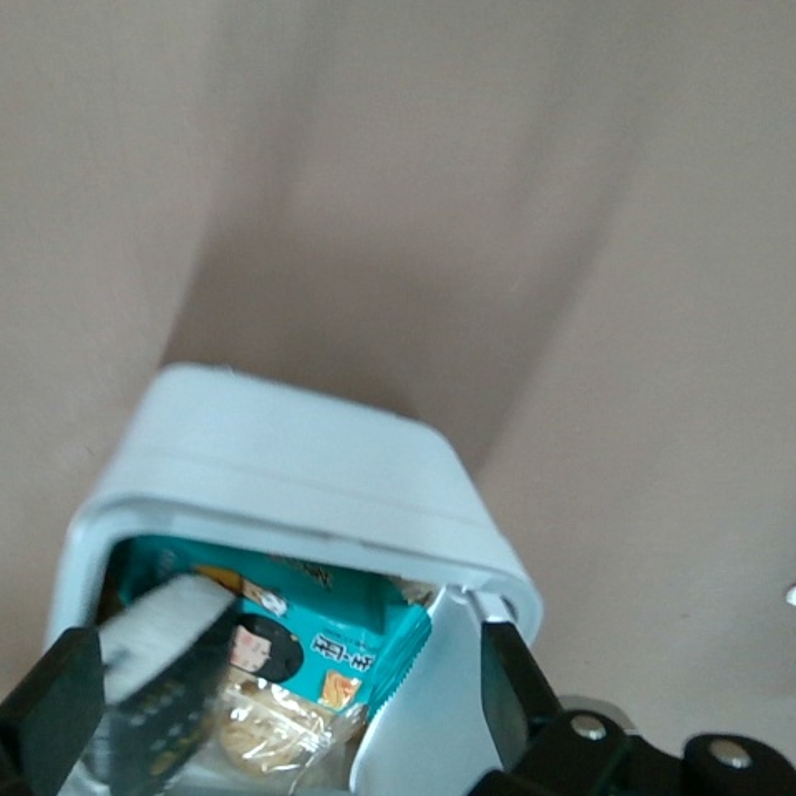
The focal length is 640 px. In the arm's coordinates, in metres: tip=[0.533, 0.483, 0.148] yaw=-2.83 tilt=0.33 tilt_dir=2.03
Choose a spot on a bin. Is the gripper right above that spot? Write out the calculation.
Bin: at (236, 460)
Spot straight below the gripper: (291, 556)
Offset right in the image: about -0.018 m
Offset up in the image: about 0.014 m
Image right, in the arm's axes = (cos(yaw), sin(yaw)) = (cos(-2.83), sin(-2.83)) = (-0.952, -0.307)
Image up, in the arm's axes = (-sin(yaw), cos(yaw)) = (0.307, -0.952)
Move = offset right * image right + offset up * image up = -0.018 * (-0.952, -0.307) + 0.014 * (0.307, -0.952) = (0.021, -0.008) m
New position = tip + move = (0.533, 0.483) + (0.021, -0.008) = (0.554, 0.475) m
Length of the move = sqrt(0.021^2 + (-0.008)^2) = 0.022 m
Lined up (within 0.02 m)? 0.022 >= 0.02, so no
